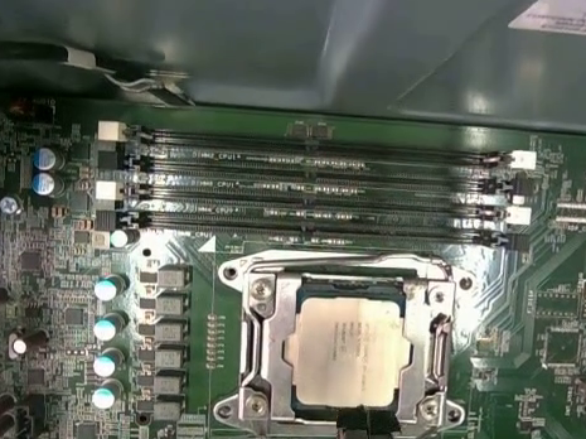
- Can you tell me which is farther away, the surface at 415,23 or the surface at 193,318?
- The surface at 193,318.
- How much distance separates the camera from the surface at 561,38?
- 97 mm.
- For the log: distance between the surface at 333,206 and the surface at 548,119?
- 87 mm.
